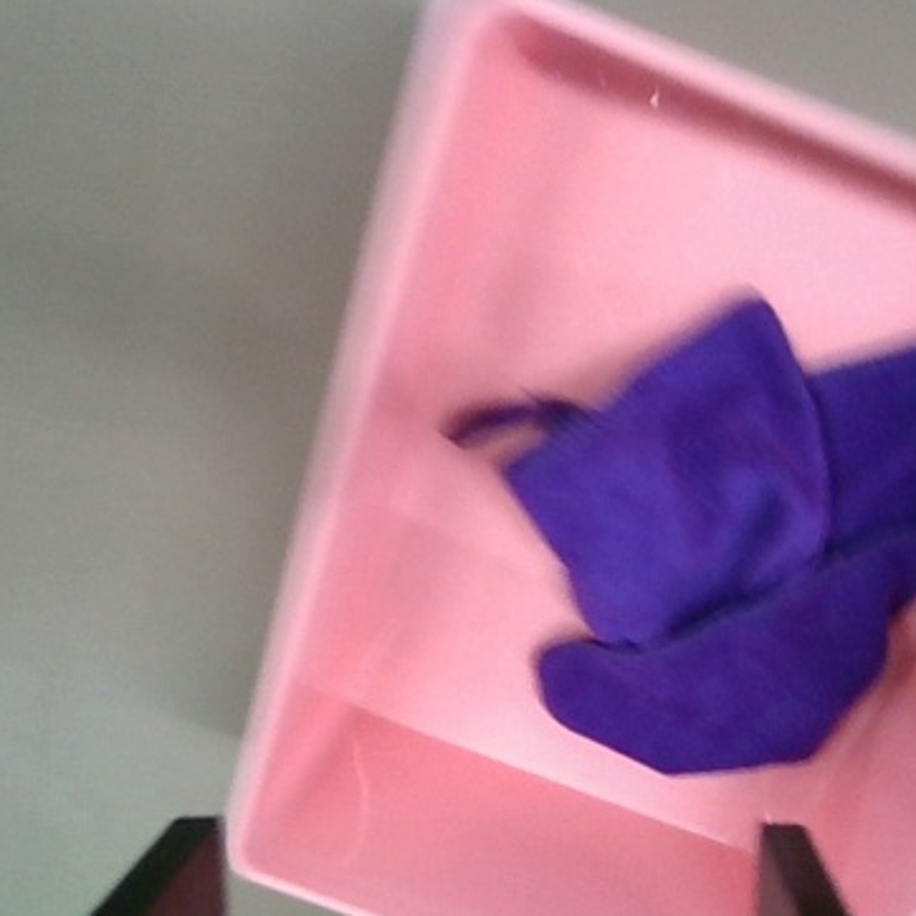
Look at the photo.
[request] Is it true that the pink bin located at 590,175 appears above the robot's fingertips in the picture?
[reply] yes
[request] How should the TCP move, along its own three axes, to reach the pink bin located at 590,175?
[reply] right: 2.2 centimeters, up: 15.0 centimeters and forward: 19.8 centimeters
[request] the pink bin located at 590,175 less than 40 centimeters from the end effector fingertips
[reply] yes
